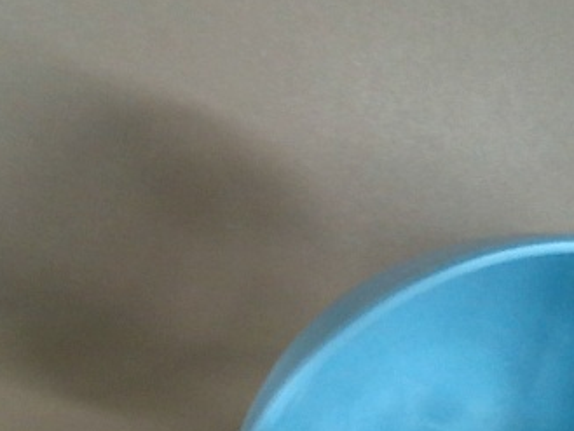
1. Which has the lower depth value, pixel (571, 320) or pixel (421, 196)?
Pixel (571, 320) sits closer.
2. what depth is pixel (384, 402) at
Approximately 189 millimeters.
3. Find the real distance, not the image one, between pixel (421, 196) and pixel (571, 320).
Best guess: 138 millimeters.
